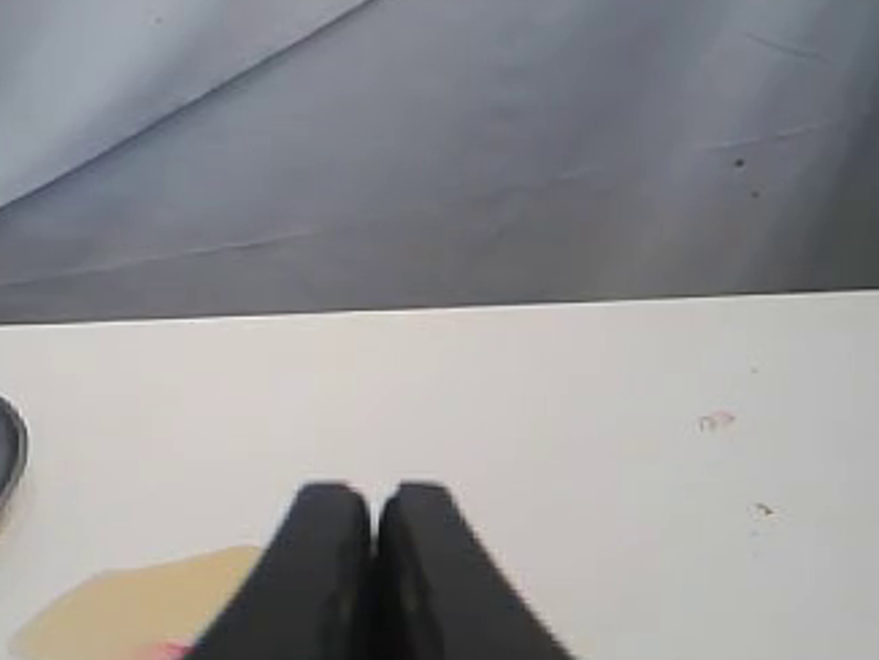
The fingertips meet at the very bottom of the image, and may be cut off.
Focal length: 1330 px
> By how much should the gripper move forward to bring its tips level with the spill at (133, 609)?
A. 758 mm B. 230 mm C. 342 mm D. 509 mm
C
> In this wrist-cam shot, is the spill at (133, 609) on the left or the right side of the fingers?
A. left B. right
A
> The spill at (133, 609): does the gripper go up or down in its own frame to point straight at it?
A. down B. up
A
